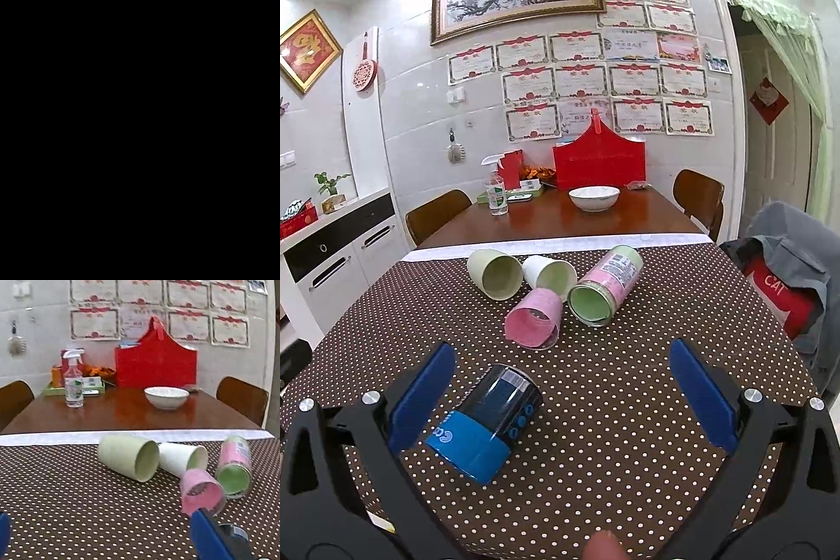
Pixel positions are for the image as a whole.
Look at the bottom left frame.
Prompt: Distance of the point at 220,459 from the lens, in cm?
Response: Looks like 45.8 cm.

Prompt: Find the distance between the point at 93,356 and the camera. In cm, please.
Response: Estimated at 139.4 cm.

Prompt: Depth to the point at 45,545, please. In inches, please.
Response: Approximately 11.6 in.

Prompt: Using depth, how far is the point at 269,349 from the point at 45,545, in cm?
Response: I get 174.4 cm.

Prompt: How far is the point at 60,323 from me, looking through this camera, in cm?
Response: Close to 130.3 cm.

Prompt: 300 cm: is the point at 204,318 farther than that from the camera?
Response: no

